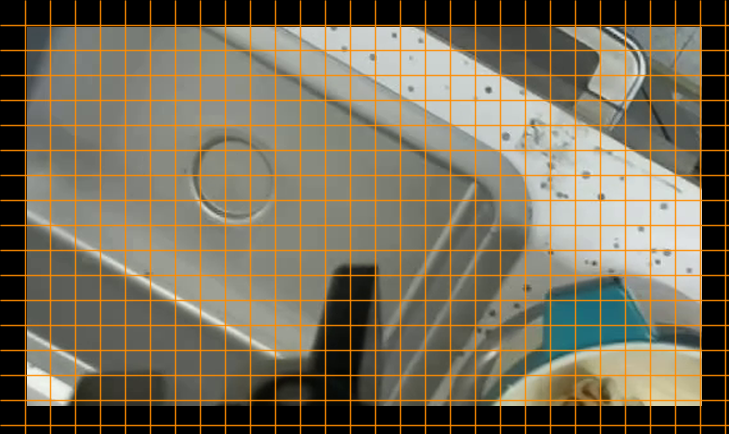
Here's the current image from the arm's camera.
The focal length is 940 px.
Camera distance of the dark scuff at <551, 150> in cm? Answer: 36.7 cm
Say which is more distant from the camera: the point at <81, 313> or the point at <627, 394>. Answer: The point at <81, 313>
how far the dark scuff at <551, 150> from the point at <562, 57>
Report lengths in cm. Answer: 9.8 cm
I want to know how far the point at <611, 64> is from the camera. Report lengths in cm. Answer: 45.8 cm
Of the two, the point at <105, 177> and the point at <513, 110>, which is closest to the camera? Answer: The point at <513, 110>
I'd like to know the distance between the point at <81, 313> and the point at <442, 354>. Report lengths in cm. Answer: 17.3 cm
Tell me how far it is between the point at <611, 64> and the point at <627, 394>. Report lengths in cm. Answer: 18.3 cm
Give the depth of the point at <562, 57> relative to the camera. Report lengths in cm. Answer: 44.7 cm
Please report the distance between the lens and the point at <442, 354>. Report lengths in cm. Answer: 40.7 cm
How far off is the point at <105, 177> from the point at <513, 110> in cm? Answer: 22.2 cm
